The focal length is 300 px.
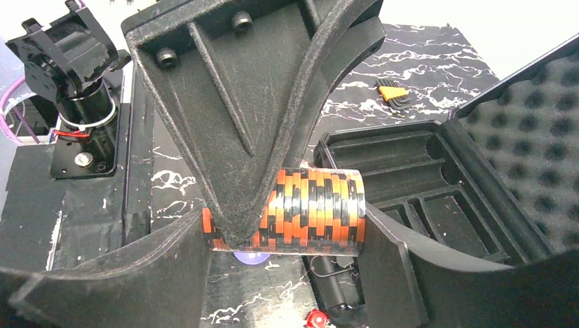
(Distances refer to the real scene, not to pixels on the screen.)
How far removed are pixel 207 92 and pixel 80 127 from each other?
36.2 centimetres

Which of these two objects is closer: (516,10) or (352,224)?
(352,224)

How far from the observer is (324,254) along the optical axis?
0.422 feet

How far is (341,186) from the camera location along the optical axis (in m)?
0.126

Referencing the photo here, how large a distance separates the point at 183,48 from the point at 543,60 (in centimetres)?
51.2

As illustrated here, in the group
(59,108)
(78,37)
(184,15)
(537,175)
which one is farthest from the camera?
(537,175)

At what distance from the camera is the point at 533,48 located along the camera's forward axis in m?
0.599

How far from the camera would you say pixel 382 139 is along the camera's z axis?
0.444 metres

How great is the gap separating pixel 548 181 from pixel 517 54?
0.372 m

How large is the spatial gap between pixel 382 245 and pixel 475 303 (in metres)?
0.050

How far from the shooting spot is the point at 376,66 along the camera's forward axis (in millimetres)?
607

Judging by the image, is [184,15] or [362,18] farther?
[362,18]

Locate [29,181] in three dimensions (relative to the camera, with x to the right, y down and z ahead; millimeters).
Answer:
(-306, 21, 352)

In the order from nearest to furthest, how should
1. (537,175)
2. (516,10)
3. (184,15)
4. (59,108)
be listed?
(184,15) < (59,108) < (537,175) < (516,10)

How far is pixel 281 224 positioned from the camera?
0.121m

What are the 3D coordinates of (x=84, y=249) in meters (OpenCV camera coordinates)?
(-0.223, 0.093, 0.326)

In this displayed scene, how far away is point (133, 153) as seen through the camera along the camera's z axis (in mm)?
411

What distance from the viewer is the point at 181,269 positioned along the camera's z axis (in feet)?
0.322

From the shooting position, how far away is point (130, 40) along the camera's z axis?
10.0 cm

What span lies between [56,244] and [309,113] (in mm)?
325

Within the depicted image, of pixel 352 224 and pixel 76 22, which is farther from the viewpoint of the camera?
pixel 76 22

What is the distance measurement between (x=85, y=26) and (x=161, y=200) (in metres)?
0.205

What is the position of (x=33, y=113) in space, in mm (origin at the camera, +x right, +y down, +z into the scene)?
(-342, -67, 402)
